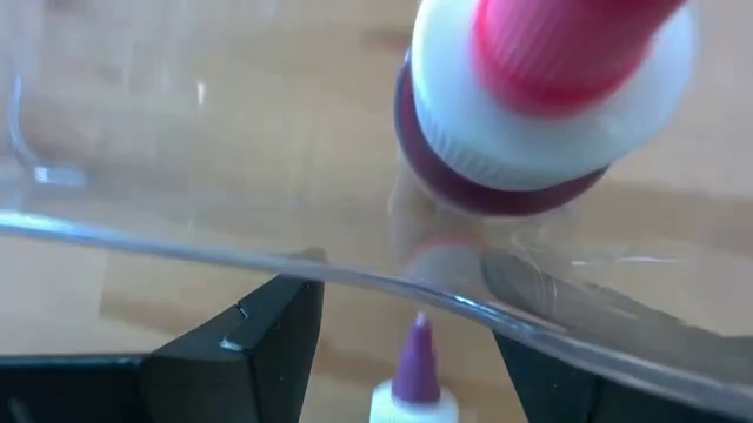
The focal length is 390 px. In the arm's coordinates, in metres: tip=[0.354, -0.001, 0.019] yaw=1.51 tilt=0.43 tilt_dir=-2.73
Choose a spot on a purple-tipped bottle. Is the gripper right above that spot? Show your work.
Purple-tipped bottle: at (408, 398)
Going straight down, the gripper lands at: (422, 264)
Offset right in the image ≈ -0.004 m
Offset up in the image ≈ -0.047 m
Image right, in the arm's axes = (cos(yaw), sin(yaw)) = (cos(1.51), sin(1.51)) = (0.061, 0.998)
Image up, in the arm's axes = (-sin(yaw), cos(yaw)) = (-0.998, 0.061)
Move = offset right × image right + offset up × image up = -0.004 × (0.061, 0.998) + (-0.047) × (-0.998, 0.061) = (0.047, -0.007) m
New position = tip + move = (0.354, -0.001) + (0.047, -0.007) = (0.401, -0.008) m
Distance to move = √(0.047² + (-0.007)²) = 0.048 m
Lined up (within 0.02 m)? 0.048 ≥ 0.02, so no
